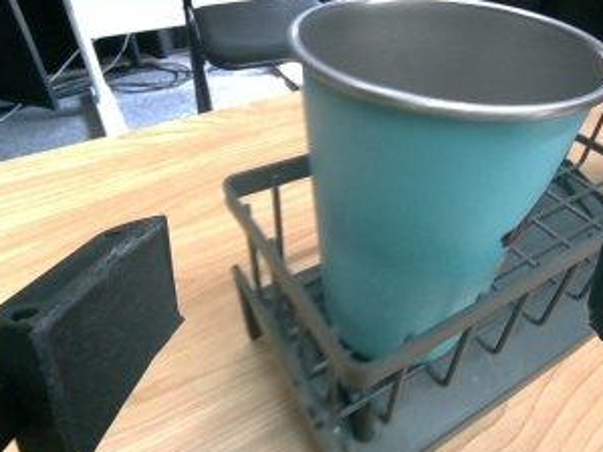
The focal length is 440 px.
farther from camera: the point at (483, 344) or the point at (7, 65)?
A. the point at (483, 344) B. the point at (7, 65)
B
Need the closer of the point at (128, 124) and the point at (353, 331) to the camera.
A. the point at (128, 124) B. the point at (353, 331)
B
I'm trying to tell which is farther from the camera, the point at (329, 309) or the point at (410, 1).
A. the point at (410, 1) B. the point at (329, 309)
B
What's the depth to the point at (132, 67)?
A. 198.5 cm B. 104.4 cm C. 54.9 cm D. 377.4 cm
A
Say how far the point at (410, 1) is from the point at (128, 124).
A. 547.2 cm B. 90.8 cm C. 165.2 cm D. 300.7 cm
C
